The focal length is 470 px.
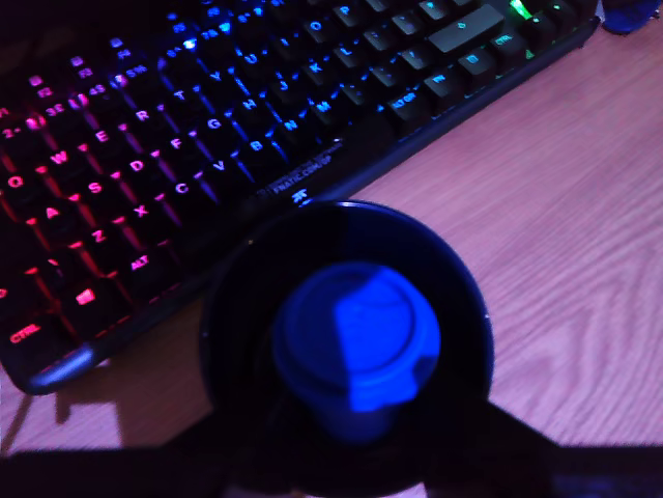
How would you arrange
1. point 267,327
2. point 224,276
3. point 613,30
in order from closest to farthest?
point 224,276, point 267,327, point 613,30

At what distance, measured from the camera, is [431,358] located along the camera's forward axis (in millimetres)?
97

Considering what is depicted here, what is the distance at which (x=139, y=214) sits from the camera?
195 mm

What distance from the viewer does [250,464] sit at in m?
0.08

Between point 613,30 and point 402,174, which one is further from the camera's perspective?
point 613,30

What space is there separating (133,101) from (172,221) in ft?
0.19

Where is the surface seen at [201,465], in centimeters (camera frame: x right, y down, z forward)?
(-1.7, 2.7, 6.1)

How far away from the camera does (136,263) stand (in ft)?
0.62

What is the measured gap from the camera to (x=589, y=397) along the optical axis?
0.22 m

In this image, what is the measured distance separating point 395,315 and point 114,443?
0.16 meters

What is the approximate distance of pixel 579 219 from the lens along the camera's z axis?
257mm

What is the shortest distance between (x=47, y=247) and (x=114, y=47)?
0.10 meters

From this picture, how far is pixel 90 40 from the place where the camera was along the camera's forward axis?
0.21 m

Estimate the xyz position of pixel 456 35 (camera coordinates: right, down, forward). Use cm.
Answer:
(6.3, -11.2, 24.3)

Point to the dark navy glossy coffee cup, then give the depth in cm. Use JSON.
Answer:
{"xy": [234, 291], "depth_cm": 13.8}

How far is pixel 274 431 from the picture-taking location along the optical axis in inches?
3.61

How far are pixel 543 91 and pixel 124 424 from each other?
0.945 ft

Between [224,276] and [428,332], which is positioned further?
[224,276]
